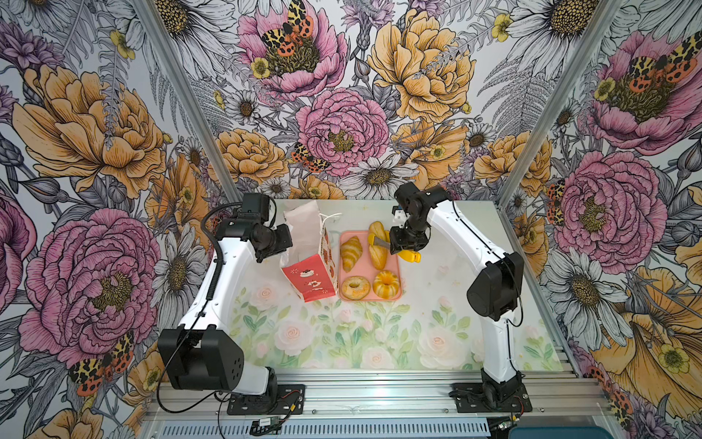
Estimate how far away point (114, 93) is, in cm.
64.2
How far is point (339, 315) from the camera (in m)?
0.911
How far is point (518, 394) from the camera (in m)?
0.757
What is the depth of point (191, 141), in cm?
94.6
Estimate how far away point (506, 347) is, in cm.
61.2
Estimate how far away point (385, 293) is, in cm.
92.9
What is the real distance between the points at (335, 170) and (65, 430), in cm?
99.4
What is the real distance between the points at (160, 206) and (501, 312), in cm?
92.2
